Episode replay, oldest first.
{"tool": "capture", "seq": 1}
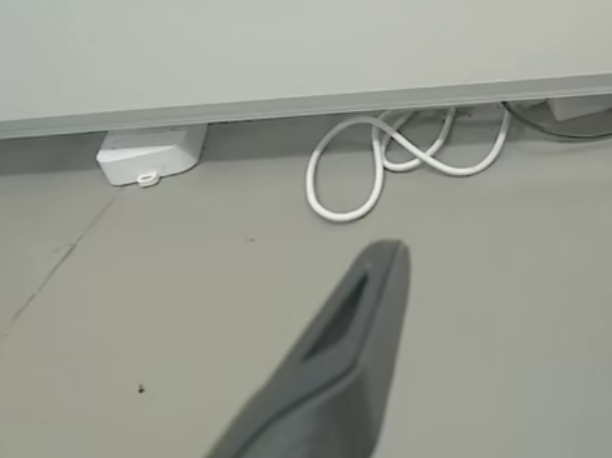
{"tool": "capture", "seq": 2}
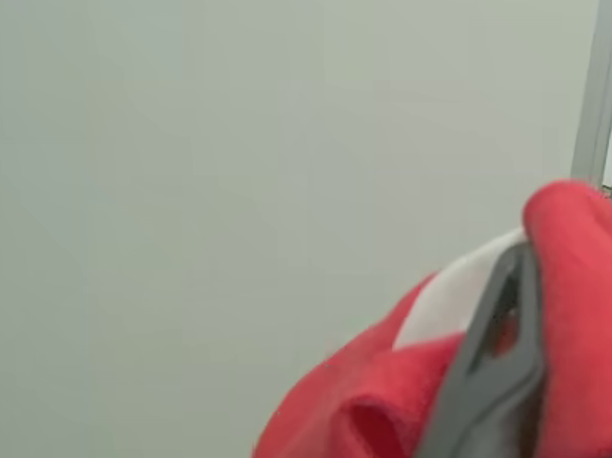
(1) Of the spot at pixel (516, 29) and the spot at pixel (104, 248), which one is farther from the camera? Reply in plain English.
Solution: I'd go with the spot at pixel (104, 248).
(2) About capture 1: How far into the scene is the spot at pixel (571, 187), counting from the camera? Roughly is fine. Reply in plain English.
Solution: 0.63 m from the camera.
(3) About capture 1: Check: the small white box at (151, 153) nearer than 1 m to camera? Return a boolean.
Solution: true
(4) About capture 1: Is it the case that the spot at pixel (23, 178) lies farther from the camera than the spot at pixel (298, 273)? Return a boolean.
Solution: true
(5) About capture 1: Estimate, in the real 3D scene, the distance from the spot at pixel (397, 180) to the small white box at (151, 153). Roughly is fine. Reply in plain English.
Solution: Straight line: 0.27 m.
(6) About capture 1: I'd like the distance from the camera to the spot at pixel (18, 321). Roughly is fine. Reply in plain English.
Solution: I'd estimate 0.74 m.
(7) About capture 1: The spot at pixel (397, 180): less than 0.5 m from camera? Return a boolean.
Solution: false
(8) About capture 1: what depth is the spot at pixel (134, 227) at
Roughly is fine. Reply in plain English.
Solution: Close to 0.80 m.
